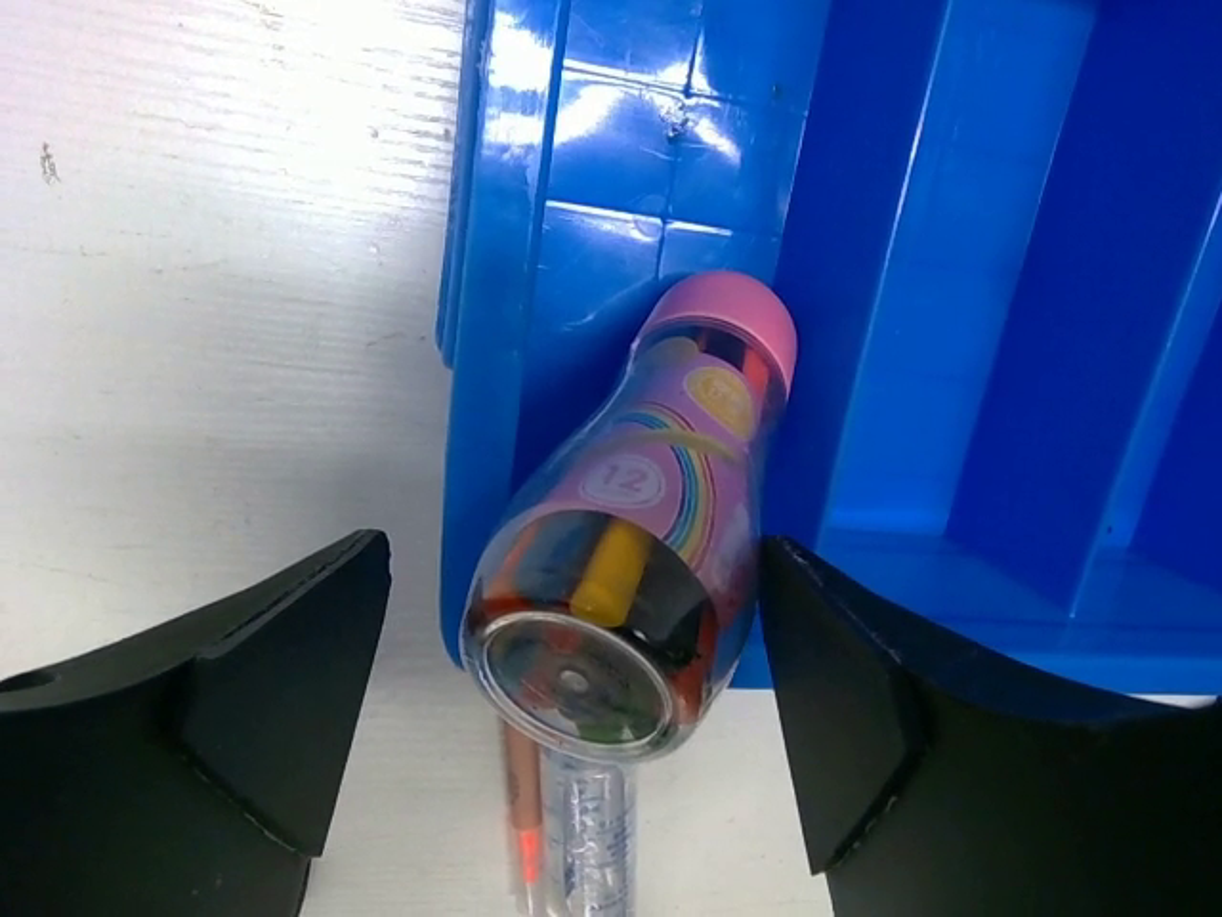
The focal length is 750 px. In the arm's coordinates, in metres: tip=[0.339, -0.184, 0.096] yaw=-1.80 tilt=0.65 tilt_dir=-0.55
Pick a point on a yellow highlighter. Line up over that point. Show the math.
Yellow highlighter: at (604, 593)
Where the gripper would land: (569, 550)
Gap right in the picture ~ -0.004 m
Gap up in the picture ~ 0.011 m (measured in the arm's xy plane; from this camera angle, the point appears below the landing spot)
Picture right, in the arm's axes = (cos(yaw), sin(yaw)) = (cos(-1.80), sin(-1.80)) = (-0.227, -0.974)
Picture up, in the arm's axes = (-sin(yaw), cos(yaw)) = (0.974, -0.227)
Move = gap right * picture right + gap up * picture up = -0.004 * (-0.227, -0.974) + 0.011 * (0.974, -0.227) = (0.012, 0.001) m
Target = tip + move = (0.339, -0.184) + (0.012, 0.001) = (0.351, -0.183) m
Distance to move = sqrt(0.012**2 + 0.001**2) = 0.012 m
Already lined up (within 0.02 m)? 0.012 < 0.02, so yes
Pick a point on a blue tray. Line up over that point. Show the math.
Blue tray: at (969, 186)
Where the gripper would land: (569, 550)
Gap right in the picture ~ 0.137 m
Gap up in the picture ~ 0.077 m
Picture right, in the arm's axes = (cos(yaw), sin(yaw)) = (cos(-1.80), sin(-1.80)) = (-0.227, -0.974)
Picture up, in the arm's axes = (-sin(yaw), cos(yaw)) = (0.974, -0.227)
Move = gap right * picture right + gap up * picture up = 0.137 * (-0.227, -0.974) + 0.077 * (0.974, -0.227) = (0.044, -0.151) m
Target = tip + move = (0.339, -0.184) + (0.044, -0.151) = (0.383, -0.335) m
Distance to move = sqrt(0.044**2 + (-0.151)**2) = 0.157 m
Already lined up (within 0.02 m)? 0.157 >= 0.02, so no
